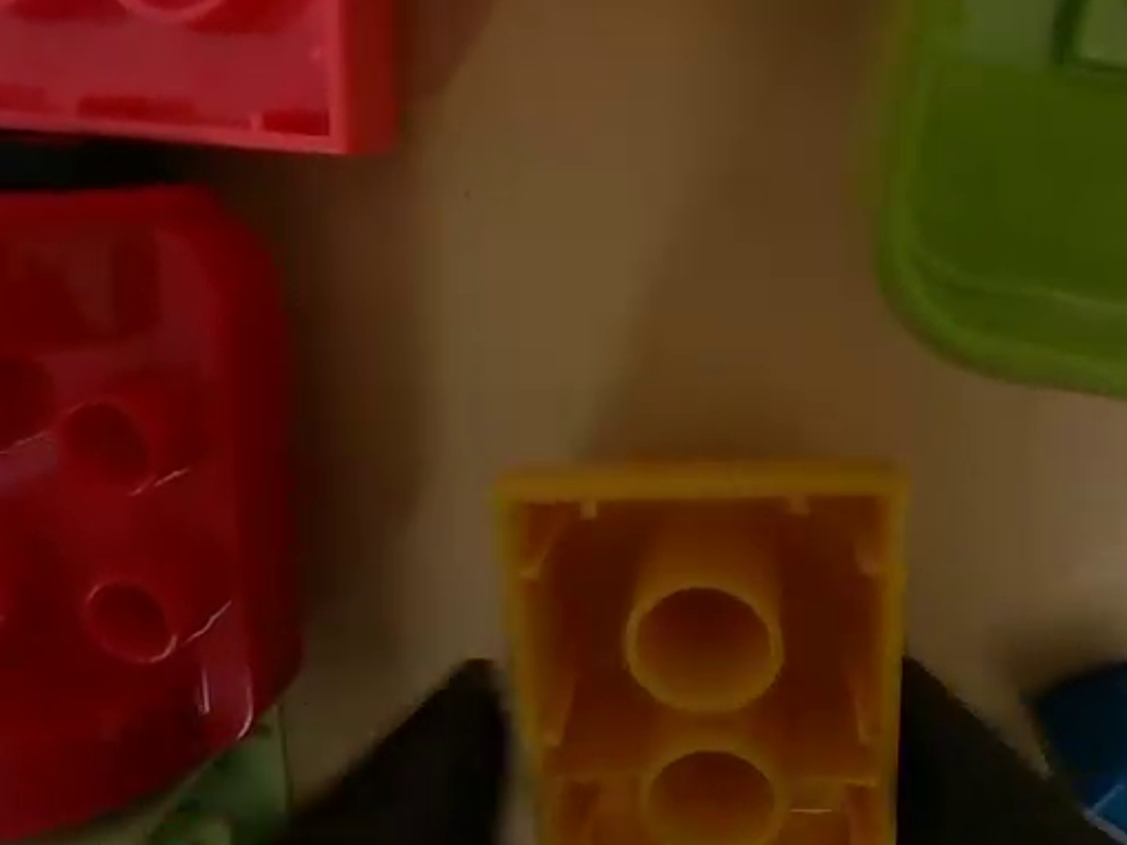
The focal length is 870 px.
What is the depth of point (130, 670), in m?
0.079
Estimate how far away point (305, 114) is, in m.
0.074
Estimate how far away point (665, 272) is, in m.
0.088
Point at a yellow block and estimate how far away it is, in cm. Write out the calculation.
Pixel: (712, 721)
Endpoints: (510, 689), (899, 689)
Apparent size = 899 - 510 = 389 px
Physical size ~ 3.4 cm
Distance from the camera = focal length * physical size / apparent size = 870 * 3.4 / 389 = 7.6 cm
